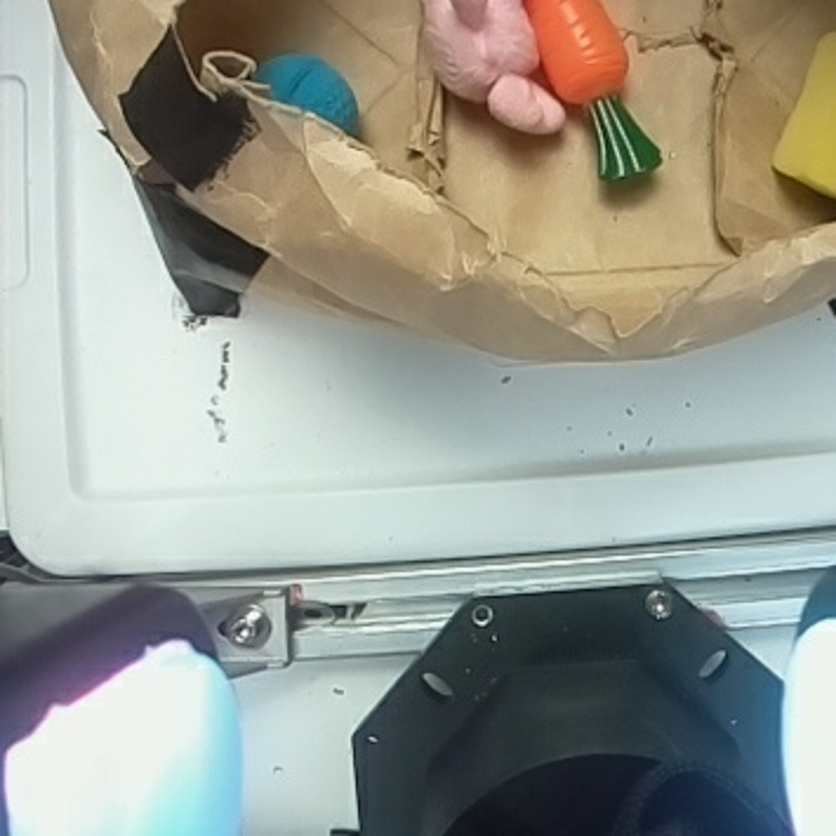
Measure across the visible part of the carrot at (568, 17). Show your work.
True size ≈ 2.5 cm
Opposite edges: (533, 29), (602, 7)
Size in the image = sqrt((602 - 533)^2 + (29 - 7)^2) = 72 px
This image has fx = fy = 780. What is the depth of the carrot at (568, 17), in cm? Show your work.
Depth = focal length * true size / size in the image = 780 * 2.5 / 72 = 27.1 cm
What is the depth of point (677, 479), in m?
0.277
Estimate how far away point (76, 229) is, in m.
0.285
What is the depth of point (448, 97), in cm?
28.3
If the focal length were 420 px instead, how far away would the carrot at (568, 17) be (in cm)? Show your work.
Depth = focal length * true size / size in the image = 420 * 2.5 / 72 = 14.6 cm
